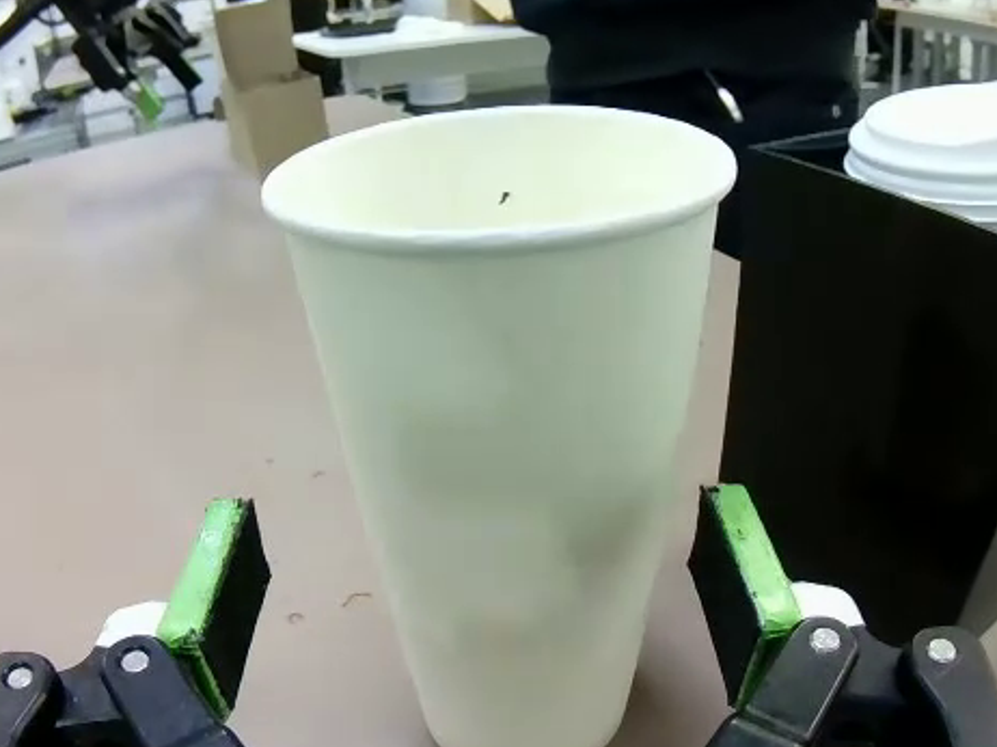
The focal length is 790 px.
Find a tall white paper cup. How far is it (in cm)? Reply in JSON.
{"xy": [501, 428], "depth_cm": 12.6}
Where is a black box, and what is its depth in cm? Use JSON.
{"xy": [890, 363], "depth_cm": 18.9}
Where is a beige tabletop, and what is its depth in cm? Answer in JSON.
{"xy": [39, 428], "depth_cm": 38.1}
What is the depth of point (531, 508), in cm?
13.5
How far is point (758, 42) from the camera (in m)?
0.575
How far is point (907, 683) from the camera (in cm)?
8.0
